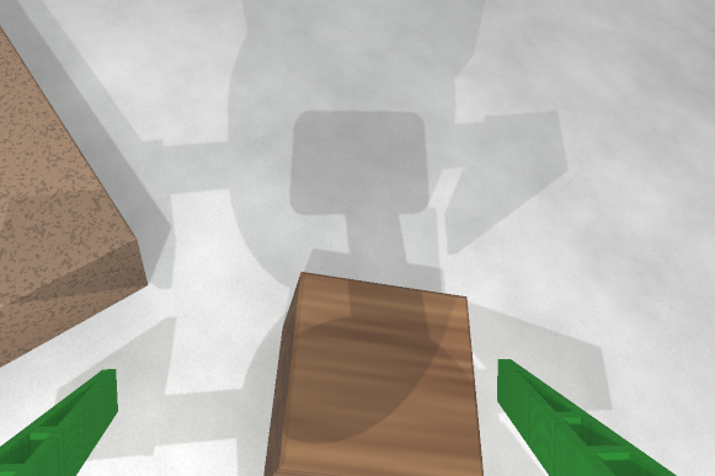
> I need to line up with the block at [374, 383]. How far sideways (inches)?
right 0.7
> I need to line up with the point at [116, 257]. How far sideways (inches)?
left 2.5
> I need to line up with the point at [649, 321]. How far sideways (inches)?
right 6.0
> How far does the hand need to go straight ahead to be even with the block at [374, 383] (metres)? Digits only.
0.007
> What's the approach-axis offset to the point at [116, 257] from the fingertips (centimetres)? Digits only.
4.0
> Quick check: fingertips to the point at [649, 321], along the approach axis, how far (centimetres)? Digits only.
9.1
